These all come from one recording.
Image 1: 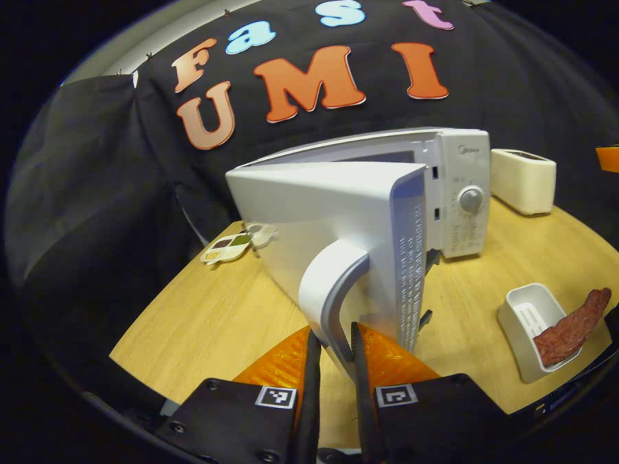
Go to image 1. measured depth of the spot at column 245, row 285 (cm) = 47.3
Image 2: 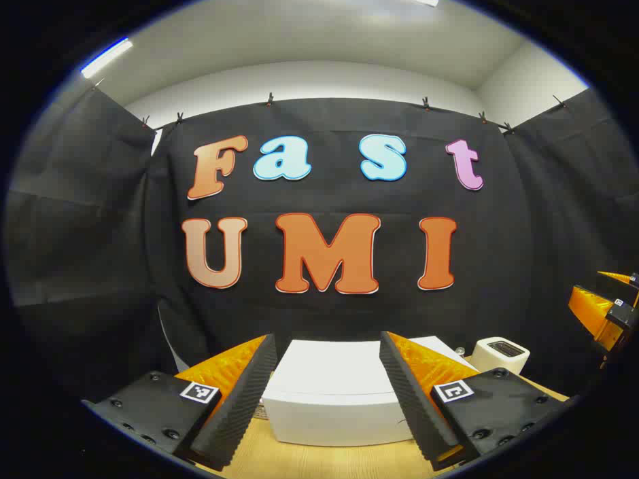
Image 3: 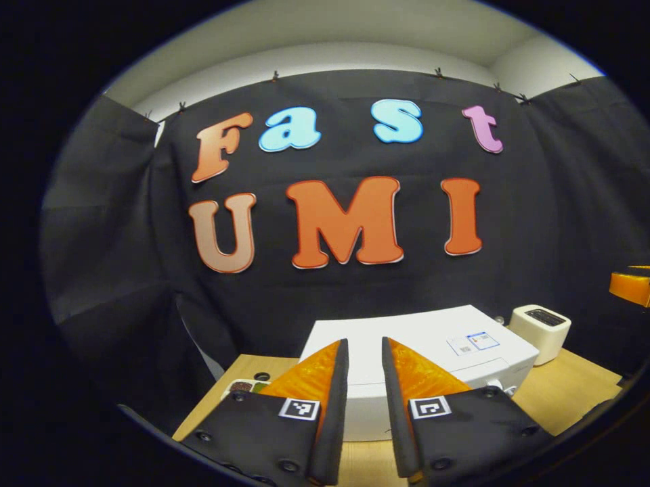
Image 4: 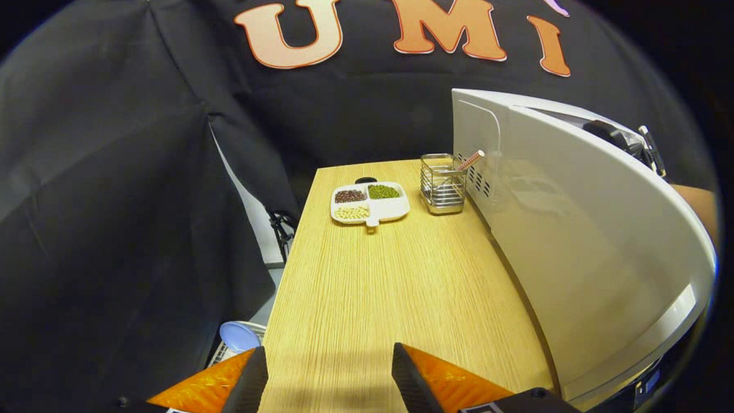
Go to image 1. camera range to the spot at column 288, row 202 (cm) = 16.6
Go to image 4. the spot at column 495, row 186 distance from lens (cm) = 42.5
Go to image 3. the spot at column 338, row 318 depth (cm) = 72.2
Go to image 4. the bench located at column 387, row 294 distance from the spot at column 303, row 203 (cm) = 74.4
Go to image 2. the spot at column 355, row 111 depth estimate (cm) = 81.2
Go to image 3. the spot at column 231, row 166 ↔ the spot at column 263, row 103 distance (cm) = 33.4
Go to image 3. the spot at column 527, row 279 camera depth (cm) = 60.4
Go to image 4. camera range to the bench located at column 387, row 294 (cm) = 35.7
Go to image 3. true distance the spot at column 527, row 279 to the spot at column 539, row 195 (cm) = 43.5
